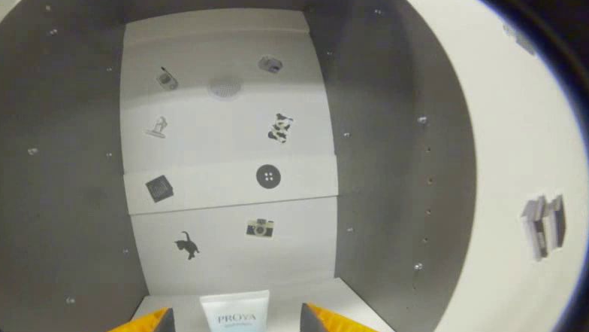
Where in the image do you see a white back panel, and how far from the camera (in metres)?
(225,159), 0.363 metres

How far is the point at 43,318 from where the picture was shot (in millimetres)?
73

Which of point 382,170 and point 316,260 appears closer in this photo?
point 382,170

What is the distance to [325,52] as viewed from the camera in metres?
0.391

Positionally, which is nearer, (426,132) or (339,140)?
(426,132)

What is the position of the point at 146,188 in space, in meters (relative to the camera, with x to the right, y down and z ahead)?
(-0.222, 0.032, 0.323)

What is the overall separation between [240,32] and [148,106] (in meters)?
0.230

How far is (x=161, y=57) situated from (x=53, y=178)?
1.012ft

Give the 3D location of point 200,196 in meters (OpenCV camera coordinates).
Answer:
(-0.139, 0.049, 0.347)

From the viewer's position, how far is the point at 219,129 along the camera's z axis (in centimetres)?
36.6

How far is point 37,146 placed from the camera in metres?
0.124

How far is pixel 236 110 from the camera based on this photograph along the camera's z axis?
0.377 m

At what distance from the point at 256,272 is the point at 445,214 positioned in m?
0.304

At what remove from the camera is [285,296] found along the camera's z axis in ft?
1.069

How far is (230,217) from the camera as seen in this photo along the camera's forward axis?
0.357 meters

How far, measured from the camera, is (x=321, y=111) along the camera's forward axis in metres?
0.417

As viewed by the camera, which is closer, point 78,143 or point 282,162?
point 78,143

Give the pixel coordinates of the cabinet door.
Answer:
(510, 182)

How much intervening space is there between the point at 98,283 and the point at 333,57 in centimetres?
49.2
